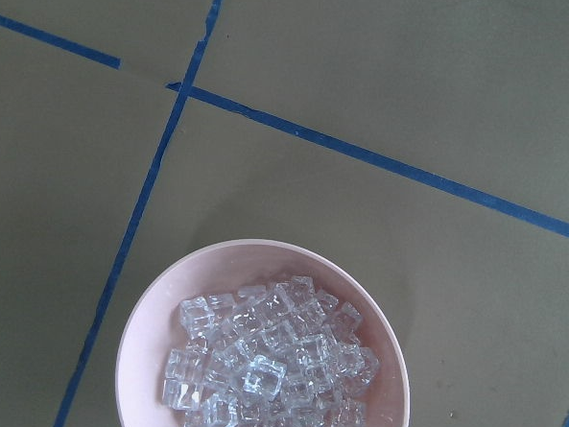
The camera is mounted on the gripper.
**Question:** From this vantage point, how far off is the spot at x=385, y=115?
A. 37.2 cm
B. 20.8 cm
**Answer:** A. 37.2 cm

**Question:** Along the viewing direction, how far away is the spot at x=160, y=56?
A. 166.4 cm
B. 20.6 cm
C. 83.0 cm
D. 41.4 cm
**Answer:** D. 41.4 cm

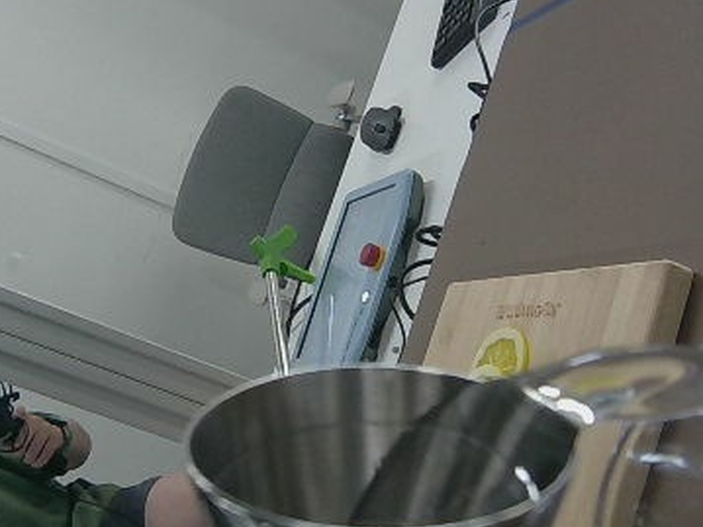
**Question:** From this vantage point, how far off is the spot at x=476, y=26?
A. 176.5 cm
B. 114.4 cm
**Answer:** B. 114.4 cm

**Question:** Along the viewing direction, how far away is the spot at x=431, y=134?
A. 119.4 cm
B. 220.4 cm
**Answer:** A. 119.4 cm

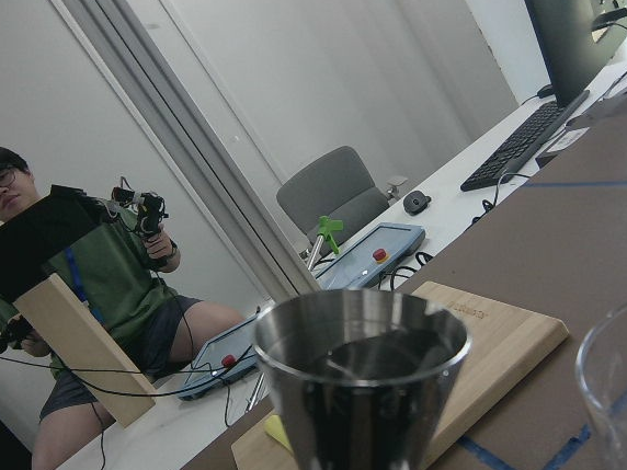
**Question:** From this vantage point, how far off is the spot at x=137, y=386?
A. 123.1 cm
B. 266.1 cm
**Answer:** A. 123.1 cm

**Question:** Along the viewing direction, how far away is the spot at x=504, y=207?
A. 231.6 cm
B. 78.6 cm
C. 134.9 cm
**Answer:** B. 78.6 cm

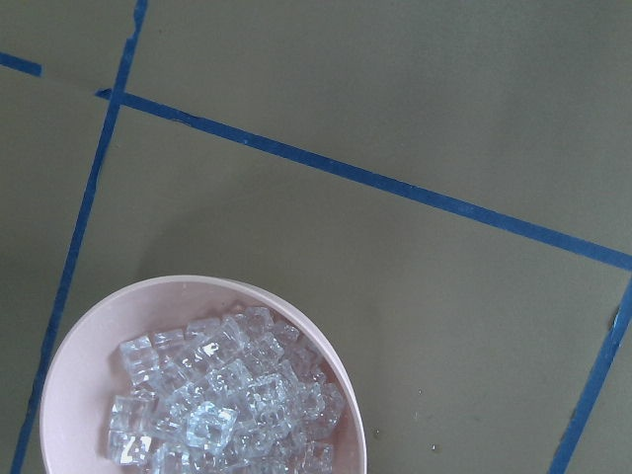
**Question:** From this vantage point, how far off is the spot at x=393, y=174?
A. 103.1 cm
B. 32.7 cm
C. 58.1 cm
**Answer:** B. 32.7 cm

**Question:** Along the viewing direction, how far away is the spot at x=314, y=194?
A. 58.3 cm
B. 33.8 cm
C. 11.4 cm
D. 19.6 cm
**Answer:** B. 33.8 cm

